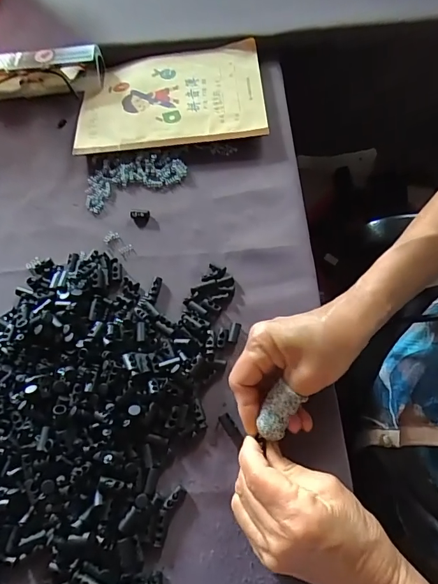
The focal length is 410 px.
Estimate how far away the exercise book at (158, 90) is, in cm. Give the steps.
Edges: (79, 110), (262, 88)
Actual size: about 20.6 cm
Size in the image = sqrt((262 - 79)^2 + (110 - 88)^2) = 184 px
Depth = focal length * actual size / size in the image = 410 * 20.6 / 184 = 45.9 cm
